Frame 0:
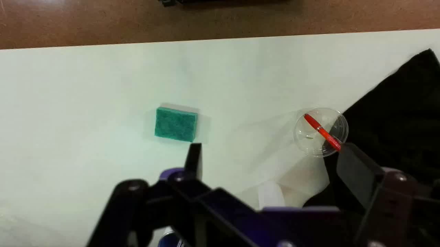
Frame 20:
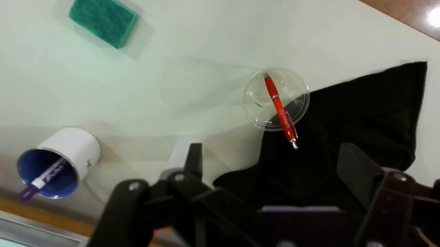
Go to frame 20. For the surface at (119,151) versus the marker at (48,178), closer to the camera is the marker at (48,178).
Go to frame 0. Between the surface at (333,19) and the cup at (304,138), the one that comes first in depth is the cup at (304,138).
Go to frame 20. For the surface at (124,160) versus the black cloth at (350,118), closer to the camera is the black cloth at (350,118).
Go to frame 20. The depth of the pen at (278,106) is 39.0 cm.
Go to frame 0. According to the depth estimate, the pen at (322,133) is 48.4 cm from the camera.
